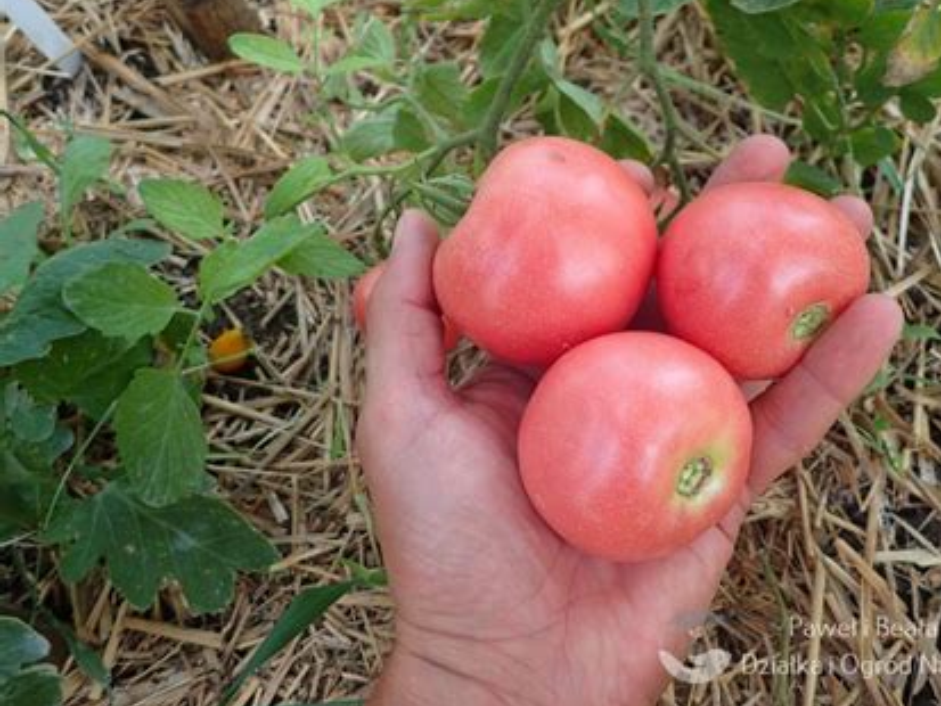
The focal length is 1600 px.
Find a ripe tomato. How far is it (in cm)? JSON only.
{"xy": [634, 445], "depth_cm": 48.2}
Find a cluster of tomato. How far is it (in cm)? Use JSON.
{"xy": [614, 374], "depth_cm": 48.9}
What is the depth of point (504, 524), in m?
0.538
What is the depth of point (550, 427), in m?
0.495
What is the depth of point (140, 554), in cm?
59.3
